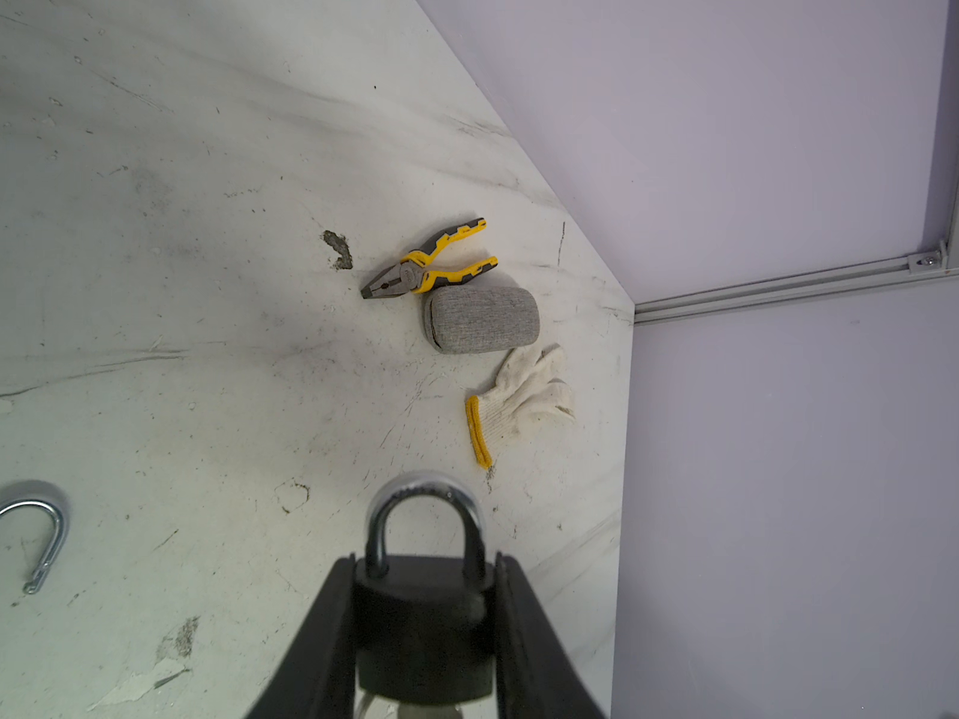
**Hey, how wide's the grey case @ (472, 318) in m? Number only.**
0.056

**Next, the distance between the black padlock @ (424, 600) and the grey case @ (472, 318). Report lengths in m. Number only.**
0.291

**Which is at a greater distance from the camera, the pliers @ (404, 278) or the black padlock @ (424, 600)?**
pliers

**distance camera the grey case @ (472, 318)
Report lengths in m. Number only.**
0.360

